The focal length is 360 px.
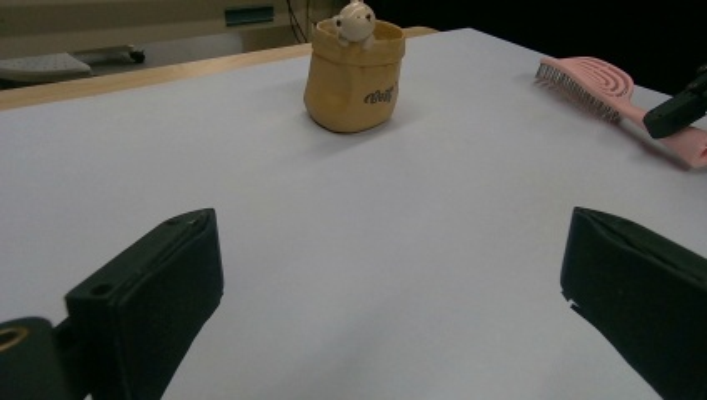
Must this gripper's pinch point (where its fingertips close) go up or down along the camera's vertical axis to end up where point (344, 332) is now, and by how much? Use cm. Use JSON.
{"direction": "down", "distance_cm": 5.6}

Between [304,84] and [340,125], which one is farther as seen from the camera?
[304,84]

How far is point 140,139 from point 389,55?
0.20 metres

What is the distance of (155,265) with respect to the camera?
0.06 m

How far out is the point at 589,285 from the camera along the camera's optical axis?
81 mm

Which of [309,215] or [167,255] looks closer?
[167,255]

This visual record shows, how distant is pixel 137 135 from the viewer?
0.921ft

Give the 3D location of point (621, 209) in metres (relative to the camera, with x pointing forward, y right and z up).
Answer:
(0.271, 0.204, -0.007)

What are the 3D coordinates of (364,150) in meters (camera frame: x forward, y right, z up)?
(0.298, 0.010, 0.040)

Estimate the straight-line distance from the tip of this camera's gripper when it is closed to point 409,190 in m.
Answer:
0.15

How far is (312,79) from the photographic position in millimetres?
305

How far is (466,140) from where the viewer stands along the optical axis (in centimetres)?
33.0

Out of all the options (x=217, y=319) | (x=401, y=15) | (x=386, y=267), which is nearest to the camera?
(x=217, y=319)

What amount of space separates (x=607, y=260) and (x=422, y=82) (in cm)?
38.8

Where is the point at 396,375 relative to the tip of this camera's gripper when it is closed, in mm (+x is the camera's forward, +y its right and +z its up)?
(42, 8, -69)

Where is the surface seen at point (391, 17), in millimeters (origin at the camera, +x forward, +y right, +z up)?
(1550, 167, 785)

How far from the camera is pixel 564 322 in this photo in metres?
0.18

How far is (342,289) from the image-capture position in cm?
18.8

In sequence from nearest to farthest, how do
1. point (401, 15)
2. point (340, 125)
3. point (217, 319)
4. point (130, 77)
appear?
point (217, 319) < point (340, 125) < point (130, 77) < point (401, 15)

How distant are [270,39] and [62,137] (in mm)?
1695

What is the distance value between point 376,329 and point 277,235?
80 millimetres

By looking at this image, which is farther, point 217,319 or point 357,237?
point 357,237

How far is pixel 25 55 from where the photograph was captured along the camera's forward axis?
106.9 centimetres

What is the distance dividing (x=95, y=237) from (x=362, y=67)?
21.0 cm

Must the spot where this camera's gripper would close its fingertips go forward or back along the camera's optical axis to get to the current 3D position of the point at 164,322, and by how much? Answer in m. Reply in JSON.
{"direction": "back", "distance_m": 0.047}

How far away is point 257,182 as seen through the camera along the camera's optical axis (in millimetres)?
250

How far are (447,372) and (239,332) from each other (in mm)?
95
